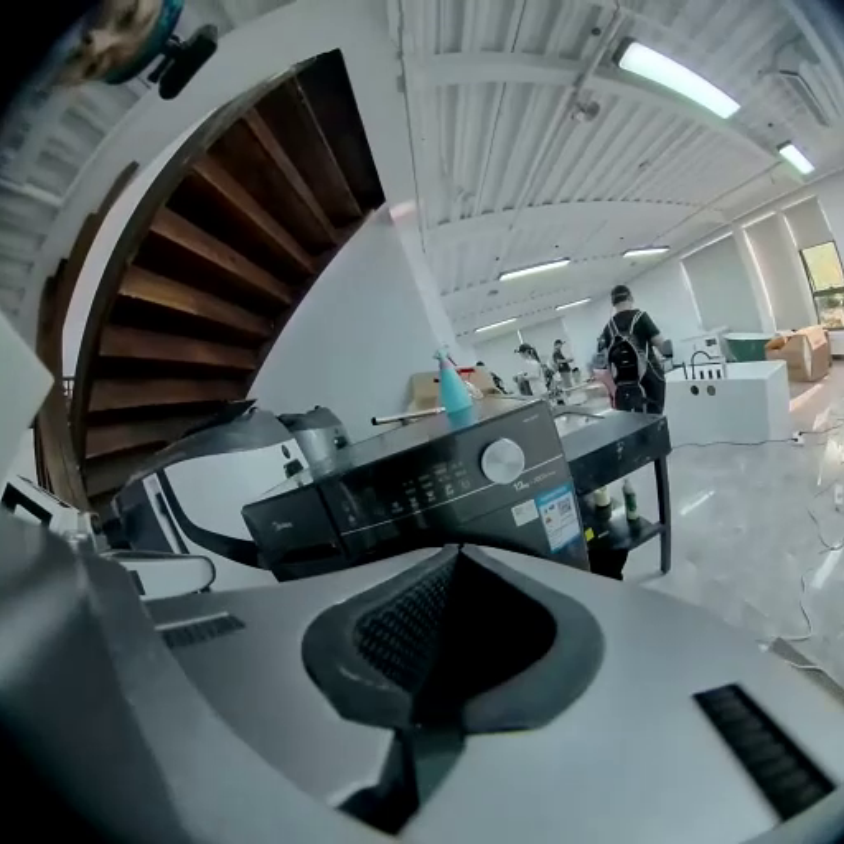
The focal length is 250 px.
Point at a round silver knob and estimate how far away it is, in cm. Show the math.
Pixel: (505, 459)
Edge pixels: (503, 439), (503, 483)
Size in the image = 483 − 439 = 44 px
Real size ≈ 6.4 cm
Distance = focal length × real size / size in the image = 250 × 6.4 / 44 = 36.4 cm
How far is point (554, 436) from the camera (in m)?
0.37
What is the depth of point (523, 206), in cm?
217.7
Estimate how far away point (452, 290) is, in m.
3.97
